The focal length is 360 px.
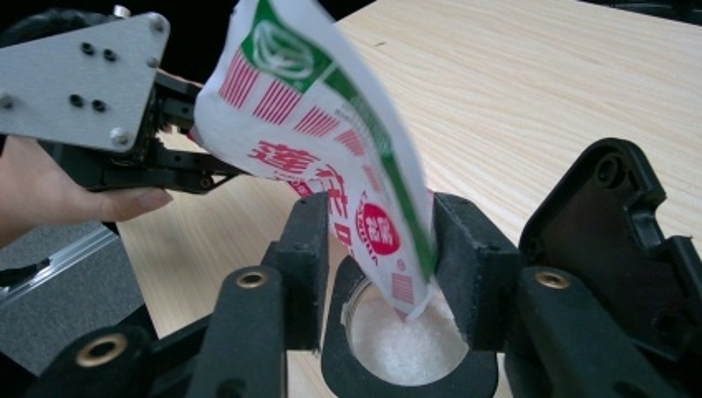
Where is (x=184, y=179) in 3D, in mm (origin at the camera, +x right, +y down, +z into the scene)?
(-93, -11, 202)

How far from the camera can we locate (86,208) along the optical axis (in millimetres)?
198

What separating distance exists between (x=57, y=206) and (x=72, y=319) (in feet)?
3.534

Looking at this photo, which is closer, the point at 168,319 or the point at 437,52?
the point at 168,319

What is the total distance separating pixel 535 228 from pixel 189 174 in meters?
0.180

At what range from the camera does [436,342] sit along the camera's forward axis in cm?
17.2

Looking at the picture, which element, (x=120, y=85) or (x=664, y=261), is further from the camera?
(x=120, y=85)

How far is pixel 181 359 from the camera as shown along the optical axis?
66 millimetres

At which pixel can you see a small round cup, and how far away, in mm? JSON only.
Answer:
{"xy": [401, 344], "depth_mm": 176}

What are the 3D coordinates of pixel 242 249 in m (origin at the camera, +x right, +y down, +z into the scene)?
(-0.092, 0.043, 0.307)

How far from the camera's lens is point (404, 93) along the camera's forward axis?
1.324 ft

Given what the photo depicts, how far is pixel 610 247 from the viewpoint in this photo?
105 mm

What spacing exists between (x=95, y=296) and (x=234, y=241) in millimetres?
1011

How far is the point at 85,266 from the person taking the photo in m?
1.124

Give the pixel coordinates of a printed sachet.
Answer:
[331,158]

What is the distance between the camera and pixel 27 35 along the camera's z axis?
5.28 inches

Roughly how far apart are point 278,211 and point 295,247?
0.842 feet

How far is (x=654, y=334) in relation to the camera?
0.233 ft

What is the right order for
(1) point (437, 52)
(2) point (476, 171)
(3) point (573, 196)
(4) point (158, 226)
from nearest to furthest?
1. (3) point (573, 196)
2. (2) point (476, 171)
3. (4) point (158, 226)
4. (1) point (437, 52)
